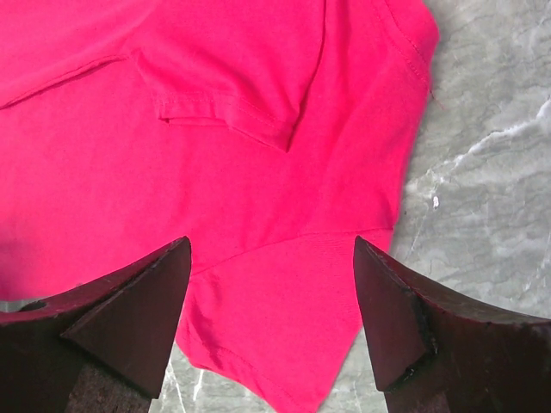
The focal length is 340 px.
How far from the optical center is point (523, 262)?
22.1 centimetres

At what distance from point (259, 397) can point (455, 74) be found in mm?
309

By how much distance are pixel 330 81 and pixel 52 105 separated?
0.283 m

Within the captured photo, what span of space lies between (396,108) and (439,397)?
0.636 feet

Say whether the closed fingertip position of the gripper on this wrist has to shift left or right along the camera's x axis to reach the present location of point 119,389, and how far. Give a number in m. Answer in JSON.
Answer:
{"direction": "left", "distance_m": 0.036}

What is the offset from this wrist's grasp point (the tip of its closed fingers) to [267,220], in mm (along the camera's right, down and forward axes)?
(-7, -5, 129)

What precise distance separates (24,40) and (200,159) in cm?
23.6

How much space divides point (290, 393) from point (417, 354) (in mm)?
255

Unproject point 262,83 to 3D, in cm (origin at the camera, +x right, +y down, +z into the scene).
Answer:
(-1.6, -9.3, 25.9)

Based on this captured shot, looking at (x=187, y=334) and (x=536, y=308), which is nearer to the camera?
(x=536, y=308)

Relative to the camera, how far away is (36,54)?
0.337 metres

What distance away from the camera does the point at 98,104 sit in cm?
31.7

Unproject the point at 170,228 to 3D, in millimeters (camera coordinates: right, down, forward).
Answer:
(-104, 22, 313)

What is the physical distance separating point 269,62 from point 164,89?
0.318 feet

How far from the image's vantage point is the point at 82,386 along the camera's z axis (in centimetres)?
7.1

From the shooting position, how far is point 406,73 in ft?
0.725

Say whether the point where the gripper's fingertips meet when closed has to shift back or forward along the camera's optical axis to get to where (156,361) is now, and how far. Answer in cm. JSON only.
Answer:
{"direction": "back", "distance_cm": 4.0}

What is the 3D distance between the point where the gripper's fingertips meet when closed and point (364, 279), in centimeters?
4.4

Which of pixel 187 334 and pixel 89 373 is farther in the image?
pixel 187 334

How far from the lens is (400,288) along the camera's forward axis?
89 millimetres

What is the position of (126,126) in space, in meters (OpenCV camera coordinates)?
(-0.144, -0.073, 0.311)

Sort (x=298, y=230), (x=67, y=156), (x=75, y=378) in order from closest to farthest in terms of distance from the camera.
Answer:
(x=75, y=378) → (x=298, y=230) → (x=67, y=156)

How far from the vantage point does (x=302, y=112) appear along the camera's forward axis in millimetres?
252

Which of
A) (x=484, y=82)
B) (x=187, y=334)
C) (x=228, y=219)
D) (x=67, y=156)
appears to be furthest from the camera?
(x=67, y=156)

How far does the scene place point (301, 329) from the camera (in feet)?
0.925

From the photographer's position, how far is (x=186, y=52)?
0.905 feet

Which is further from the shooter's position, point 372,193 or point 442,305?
point 372,193
